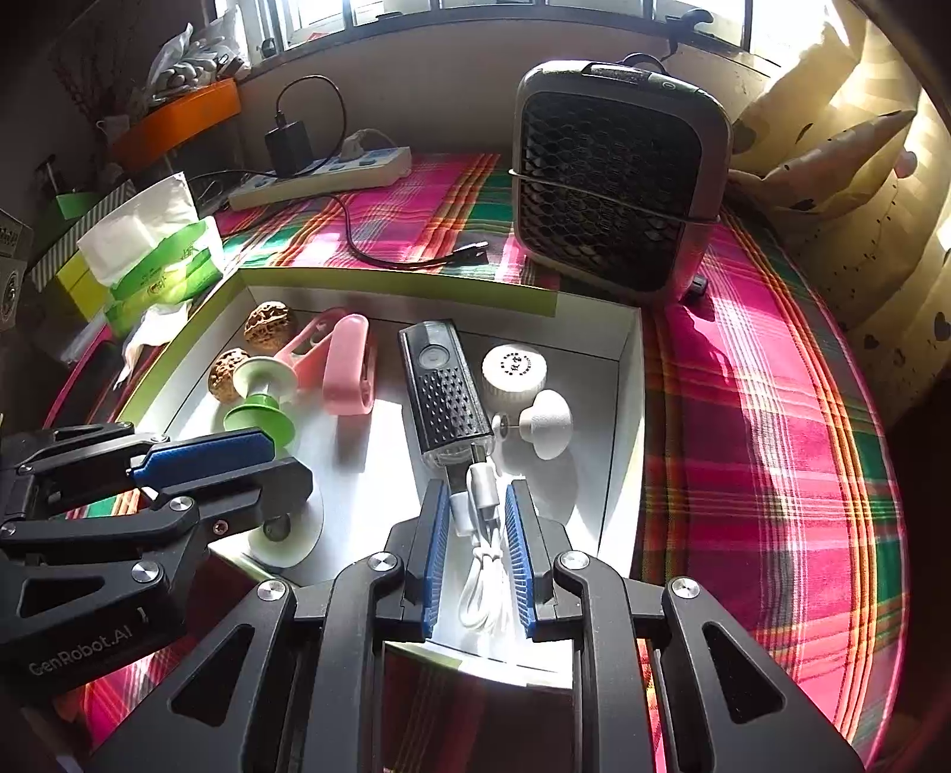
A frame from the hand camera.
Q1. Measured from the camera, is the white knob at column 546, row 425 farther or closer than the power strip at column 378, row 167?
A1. Closer

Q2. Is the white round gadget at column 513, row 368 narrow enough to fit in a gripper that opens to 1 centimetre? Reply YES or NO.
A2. NO

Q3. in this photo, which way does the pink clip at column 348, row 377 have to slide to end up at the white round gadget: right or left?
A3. Right

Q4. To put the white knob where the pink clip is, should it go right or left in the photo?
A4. Left

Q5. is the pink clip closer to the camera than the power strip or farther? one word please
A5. Closer

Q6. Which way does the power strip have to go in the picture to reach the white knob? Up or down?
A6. Down

